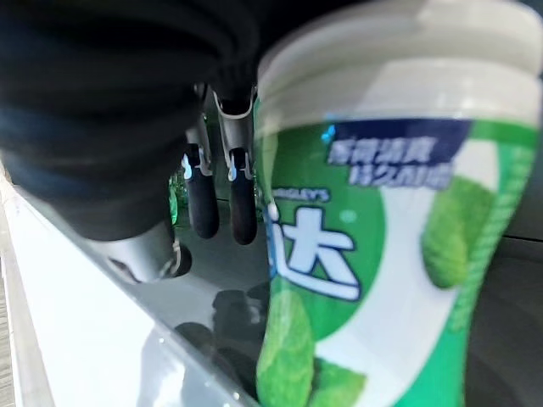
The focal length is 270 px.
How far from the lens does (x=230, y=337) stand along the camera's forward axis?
15.0 centimetres

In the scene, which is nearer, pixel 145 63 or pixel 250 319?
pixel 145 63

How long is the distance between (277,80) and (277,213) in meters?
0.03

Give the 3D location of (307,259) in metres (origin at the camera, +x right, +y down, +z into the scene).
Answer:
(0.011, 0.010, 0.060)

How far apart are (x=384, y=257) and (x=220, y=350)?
92mm

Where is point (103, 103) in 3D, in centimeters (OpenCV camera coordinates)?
(-2.9, -2.1, 5.0)

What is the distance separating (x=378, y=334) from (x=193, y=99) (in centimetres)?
6.8

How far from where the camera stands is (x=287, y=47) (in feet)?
0.20

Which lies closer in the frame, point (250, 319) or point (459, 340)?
point (459, 340)

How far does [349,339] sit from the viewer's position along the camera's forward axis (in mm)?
60

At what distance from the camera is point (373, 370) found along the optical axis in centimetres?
6.5

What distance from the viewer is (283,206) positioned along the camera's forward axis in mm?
62

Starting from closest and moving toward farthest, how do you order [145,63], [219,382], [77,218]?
[145,63] → [77,218] → [219,382]

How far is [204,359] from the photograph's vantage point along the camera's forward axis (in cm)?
11.9

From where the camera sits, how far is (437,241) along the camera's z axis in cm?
5.9

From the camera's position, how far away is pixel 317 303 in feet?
0.20

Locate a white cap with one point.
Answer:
(399, 50)

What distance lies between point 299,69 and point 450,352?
77mm
